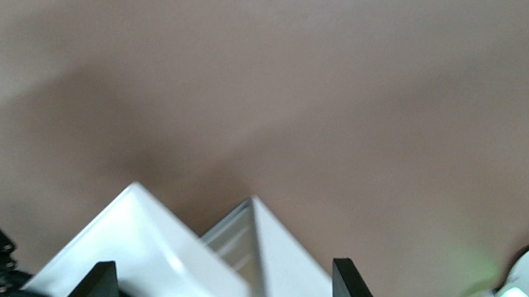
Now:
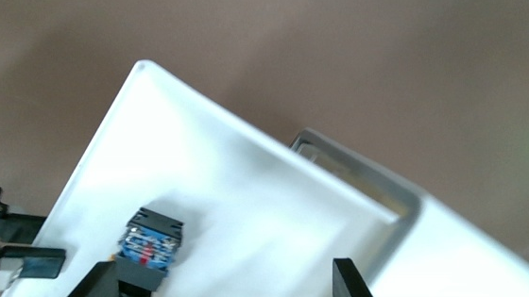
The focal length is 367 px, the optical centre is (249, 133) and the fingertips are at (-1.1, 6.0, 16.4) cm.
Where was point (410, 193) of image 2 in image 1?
out of view
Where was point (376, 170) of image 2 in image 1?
[269, 272]
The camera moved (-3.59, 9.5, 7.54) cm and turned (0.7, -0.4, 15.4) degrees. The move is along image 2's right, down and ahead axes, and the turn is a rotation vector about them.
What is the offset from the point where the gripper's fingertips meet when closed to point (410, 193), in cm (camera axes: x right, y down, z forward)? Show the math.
Match in image 1: out of view, so can't triangulate
Depth ≈ 21.3 cm
Right of the camera = (x − centre x) × depth ÷ focal length = (410 − 249) × 21.3 ÷ 367 = 9.3 cm
Down from the camera = (y − centre y) × depth ÷ focal length = (193 − 133) × 21.3 ÷ 367 = 3.5 cm
Offset = (right, down, depth) − fingertips = (9.3, 3.5, 21.3) − (-1.1, 6.0, 16.4) = (10.4, -2.5, 4.9) cm
Between the fingers? no
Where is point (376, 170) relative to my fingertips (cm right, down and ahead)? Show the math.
Match in image 1: (269, 272)
Lens distortion: small
Corrected for the turn = (269, 272) rotated by (-0.7, 0.4, -15.4) degrees = (309, 266)
Shift in y = 266 − 170 = 96 px
Pixels from centre = 266 − 133 = 133 px
Depth = (focal length × move down − pixels from centre × move ahead) ÷ shift = (367 × 9.5 − 133 × 7.54) ÷ 96 = (3486.5 − 1002.82) ÷ 96 = 2483.68 ÷ 96 = 25.9 cm
Right of the camera = (x − centre x) × depth ÷ focal length = (376 − 249) × 25.9 ÷ 367 = 9.0 cm
Down from the camera = (y − centre y) × depth ÷ focal length = (170 − 133) × 25.9 ÷ 367 = 2.6 cm
Offset = (right, down, depth) − fingertips = (9.0, 2.6, 25.9) − (-1.1, 6.0, 16.4) = (10.1, -3.4, 9.5) cm
Between the fingers? no
